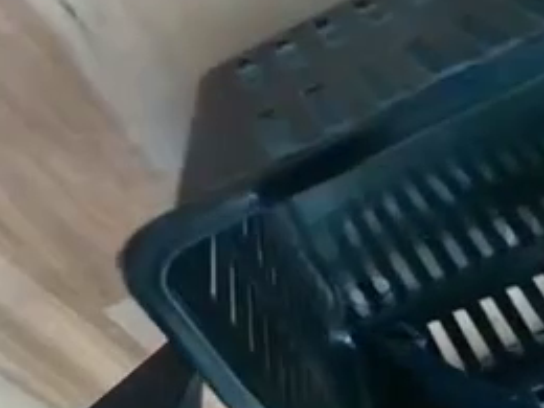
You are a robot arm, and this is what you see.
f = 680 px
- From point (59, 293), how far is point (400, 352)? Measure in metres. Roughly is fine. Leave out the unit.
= 0.09
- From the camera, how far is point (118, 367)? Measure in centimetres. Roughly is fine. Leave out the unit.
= 18
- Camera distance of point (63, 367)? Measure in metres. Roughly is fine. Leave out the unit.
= 0.17
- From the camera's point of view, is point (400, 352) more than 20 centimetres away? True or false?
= false
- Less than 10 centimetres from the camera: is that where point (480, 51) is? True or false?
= true
